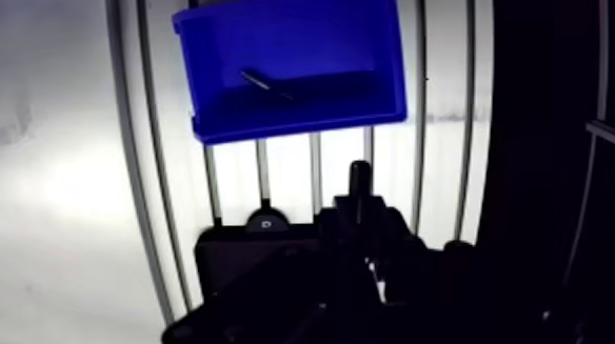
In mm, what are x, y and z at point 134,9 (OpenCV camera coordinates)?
(-156, -149, 323)

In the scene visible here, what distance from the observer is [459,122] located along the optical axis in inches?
14.46

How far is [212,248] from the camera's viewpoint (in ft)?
1.301

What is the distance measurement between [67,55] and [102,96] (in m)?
0.056

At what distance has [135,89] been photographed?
0.349 m

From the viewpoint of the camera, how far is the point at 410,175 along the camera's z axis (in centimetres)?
38.5

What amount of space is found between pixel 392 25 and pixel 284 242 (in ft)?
0.750

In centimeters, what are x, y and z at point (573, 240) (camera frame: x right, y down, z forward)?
(121.6, 30.9, 153.4)

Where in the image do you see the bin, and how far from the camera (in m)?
(295, 125), 0.294 m

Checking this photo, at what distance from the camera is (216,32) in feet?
1.080

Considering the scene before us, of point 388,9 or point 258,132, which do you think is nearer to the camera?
point 388,9

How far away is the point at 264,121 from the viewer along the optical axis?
0.306 meters

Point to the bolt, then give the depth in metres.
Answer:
(266, 83), 0.341 metres

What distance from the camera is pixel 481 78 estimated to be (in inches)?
13.91

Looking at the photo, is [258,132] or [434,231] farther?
[434,231]

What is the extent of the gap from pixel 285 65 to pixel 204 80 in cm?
7.1

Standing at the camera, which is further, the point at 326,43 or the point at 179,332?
the point at 326,43

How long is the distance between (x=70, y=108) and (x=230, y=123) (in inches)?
6.88

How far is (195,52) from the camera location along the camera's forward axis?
0.312 metres
